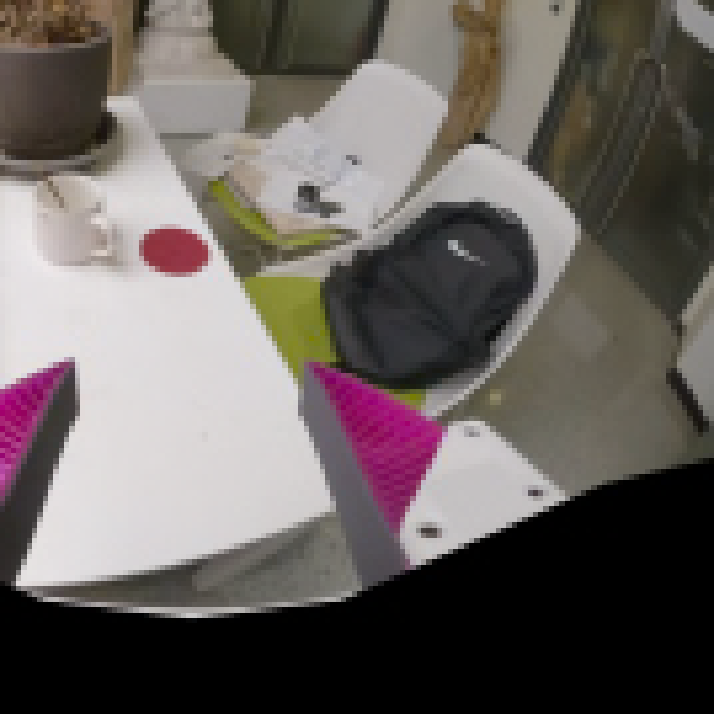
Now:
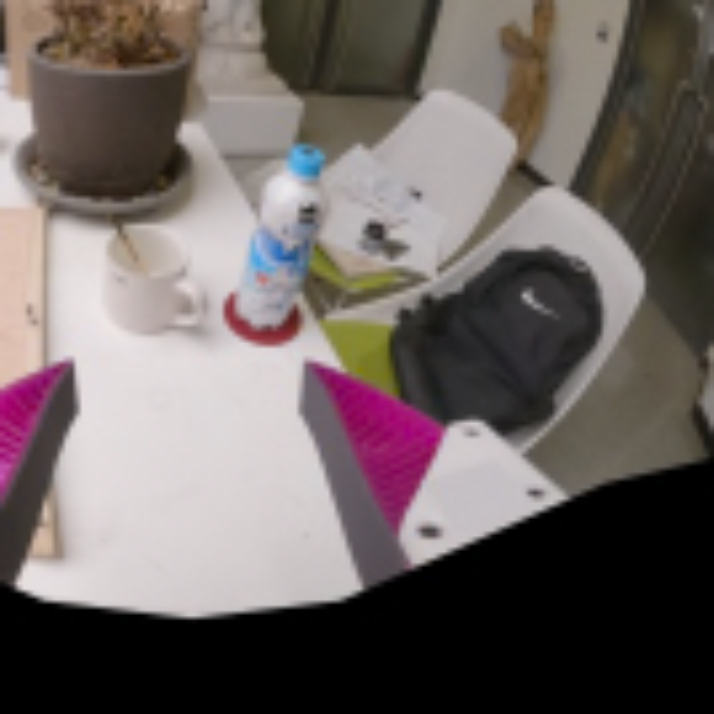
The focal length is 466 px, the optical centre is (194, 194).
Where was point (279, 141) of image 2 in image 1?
[231, 120]
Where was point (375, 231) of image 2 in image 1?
[309, 193]
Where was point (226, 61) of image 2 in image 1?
[176, 45]
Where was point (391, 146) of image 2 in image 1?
[328, 115]
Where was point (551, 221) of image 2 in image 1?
[482, 177]
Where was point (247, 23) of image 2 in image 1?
[196, 8]
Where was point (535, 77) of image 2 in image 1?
[487, 50]
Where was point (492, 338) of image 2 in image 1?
[419, 285]
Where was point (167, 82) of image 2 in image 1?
[91, 56]
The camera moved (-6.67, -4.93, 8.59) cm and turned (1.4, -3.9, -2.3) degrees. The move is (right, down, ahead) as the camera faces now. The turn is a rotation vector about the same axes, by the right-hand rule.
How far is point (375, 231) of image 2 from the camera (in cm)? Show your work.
Same point in image 1: (309, 193)
Lens distortion: too large to triangulate
Depth by eye ≈ 107.9 cm
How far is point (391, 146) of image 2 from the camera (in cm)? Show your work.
Same point in image 1: (328, 115)
Lens distortion: too large to triangulate
Depth by eye ≈ 137.7 cm
